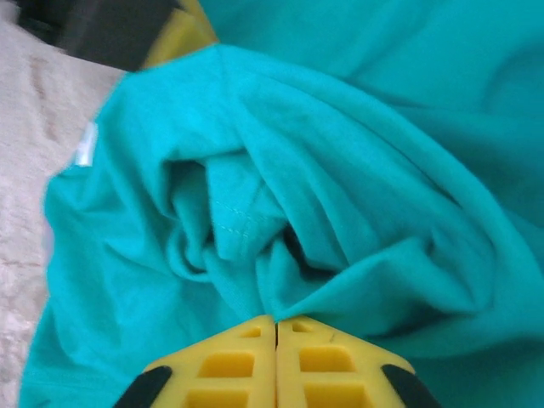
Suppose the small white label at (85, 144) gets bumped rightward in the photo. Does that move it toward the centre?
yes
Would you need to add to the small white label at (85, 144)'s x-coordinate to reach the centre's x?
yes
